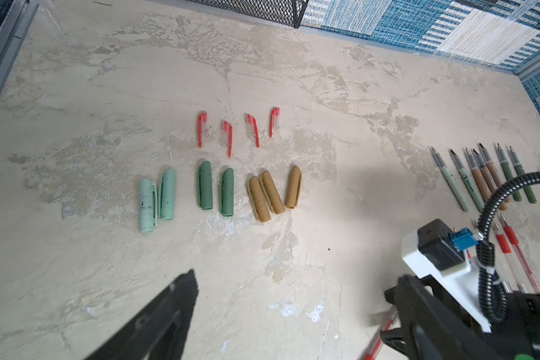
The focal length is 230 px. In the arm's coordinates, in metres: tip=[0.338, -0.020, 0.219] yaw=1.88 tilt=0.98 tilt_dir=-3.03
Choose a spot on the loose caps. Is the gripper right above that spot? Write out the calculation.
Loose caps: at (206, 186)
Where the gripper would land: (242, 288)
Offset right in the picture ≈ -0.056 m
Offset up in the picture ≈ 0.106 m
Picture right, in the arm's axes = (cos(yaw), sin(yaw)) = (cos(1.88), sin(1.88)) = (-0.304, 0.953)
Picture up, in the arm's axes = (-sin(yaw), cos(yaw)) = (-0.953, -0.304)
Move = offset right × picture right + offset up × picture up = -0.056 × (-0.304, 0.953) + 0.106 × (-0.953, -0.304) = (-0.084, -0.086) m
New position = tip + move = (0.338, -0.020) + (-0.084, -0.086) = (0.254, -0.106) m
Length of the move = √((-0.084)² + (-0.086)²) = 0.120 m
Lined up (within 0.02 m)? 0.120 ≥ 0.02, so no
